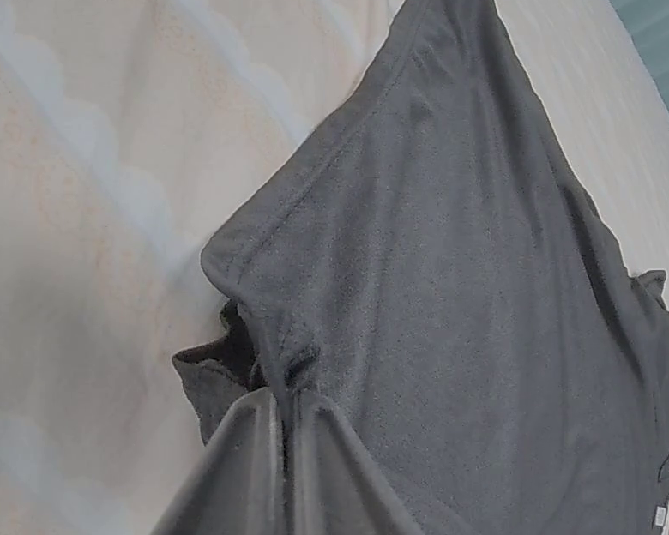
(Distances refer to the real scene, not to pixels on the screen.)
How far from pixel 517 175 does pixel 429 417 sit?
0.177 meters

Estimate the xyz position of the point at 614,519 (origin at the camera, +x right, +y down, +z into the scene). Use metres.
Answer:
(0.226, 0.211, 0.317)

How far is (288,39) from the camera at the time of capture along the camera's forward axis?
18.9 cm

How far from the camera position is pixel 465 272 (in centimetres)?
23.0

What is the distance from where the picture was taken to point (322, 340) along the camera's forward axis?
16.1cm

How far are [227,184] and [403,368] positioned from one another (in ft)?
0.343

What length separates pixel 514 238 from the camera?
0.269 m

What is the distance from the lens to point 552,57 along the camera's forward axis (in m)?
0.435

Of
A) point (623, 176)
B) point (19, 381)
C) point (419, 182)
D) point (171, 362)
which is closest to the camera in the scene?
point (19, 381)

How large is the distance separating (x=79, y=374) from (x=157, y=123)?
0.086 m

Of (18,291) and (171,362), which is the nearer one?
(18,291)

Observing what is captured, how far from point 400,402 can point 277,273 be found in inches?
3.06

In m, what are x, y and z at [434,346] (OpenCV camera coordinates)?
(0.045, 0.037, 0.205)

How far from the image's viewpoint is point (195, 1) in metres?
0.158

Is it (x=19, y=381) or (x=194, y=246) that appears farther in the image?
(x=194, y=246)

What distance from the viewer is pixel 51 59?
0.118 meters

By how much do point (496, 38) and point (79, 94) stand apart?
28.8cm

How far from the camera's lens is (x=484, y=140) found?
27.0 centimetres

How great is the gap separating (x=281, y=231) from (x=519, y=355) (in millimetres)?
167

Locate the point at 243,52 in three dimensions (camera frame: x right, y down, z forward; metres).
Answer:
(-0.038, -0.090, 0.170)

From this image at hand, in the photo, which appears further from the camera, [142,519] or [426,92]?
[426,92]

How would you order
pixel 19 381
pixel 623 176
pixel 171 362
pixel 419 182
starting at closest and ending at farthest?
pixel 19 381, pixel 171 362, pixel 419 182, pixel 623 176

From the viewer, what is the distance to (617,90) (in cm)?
63.3
